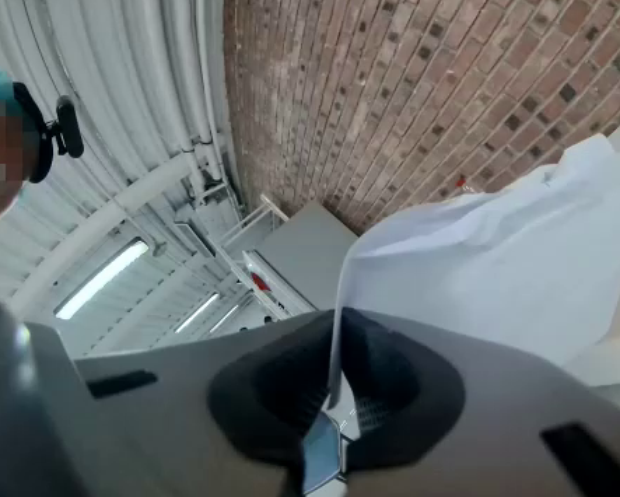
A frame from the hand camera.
Say the depth of the spot at pixel x=280, y=66. Roughly is fine.
0.8 metres.
The spot at pixel x=261, y=160 and the spot at pixel x=346, y=241: which of them is farther from the lens?
The spot at pixel x=261, y=160 is further away.
need distance the spot at pixel x=237, y=286 to the spot at pixel x=199, y=217
Roughly is fine.
It's about 2.1 metres.
the spot at pixel x=199, y=217 or the spot at pixel x=524, y=151 nearer to camera
Going with the spot at pixel x=524, y=151.
the spot at pixel x=237, y=286 further than 9.3 metres from cam
No
